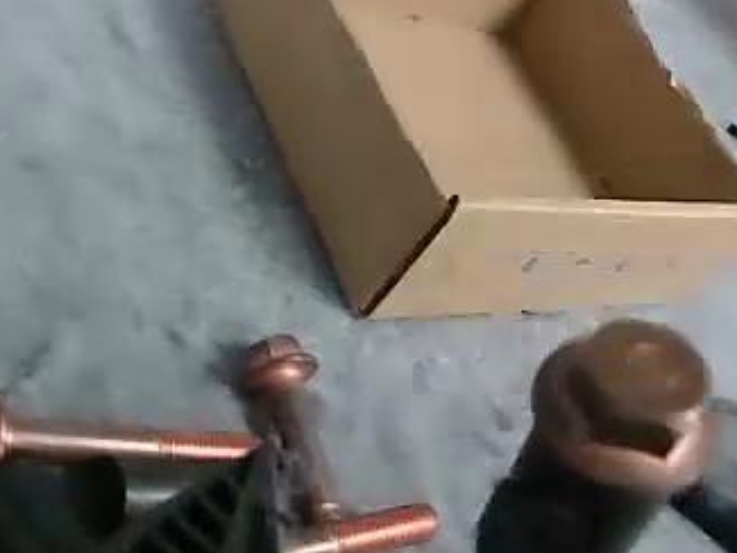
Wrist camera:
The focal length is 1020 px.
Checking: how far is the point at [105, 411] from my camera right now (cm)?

I'd estimate 23.3 cm.

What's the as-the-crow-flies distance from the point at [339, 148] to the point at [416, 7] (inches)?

Around 5.3 in.

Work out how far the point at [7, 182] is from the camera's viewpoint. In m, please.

It's 0.261 m away.

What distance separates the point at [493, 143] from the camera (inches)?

Its depth is about 15.4 in.

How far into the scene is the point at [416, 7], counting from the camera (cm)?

Estimated at 41.1 cm.

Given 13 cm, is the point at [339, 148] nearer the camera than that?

no

